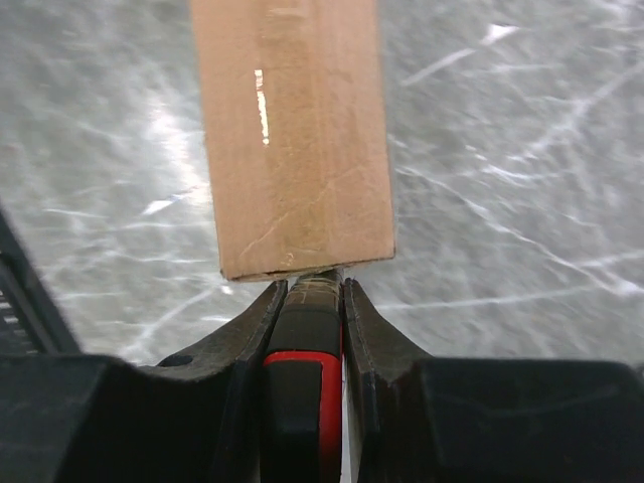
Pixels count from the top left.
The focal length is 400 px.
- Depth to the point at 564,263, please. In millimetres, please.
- 323 mm.
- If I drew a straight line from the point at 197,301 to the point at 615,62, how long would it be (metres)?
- 0.383 m.
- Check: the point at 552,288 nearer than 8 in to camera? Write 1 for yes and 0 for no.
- 0
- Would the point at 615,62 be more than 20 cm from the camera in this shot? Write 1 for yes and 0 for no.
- 1
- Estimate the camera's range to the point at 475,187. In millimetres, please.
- 316 mm.
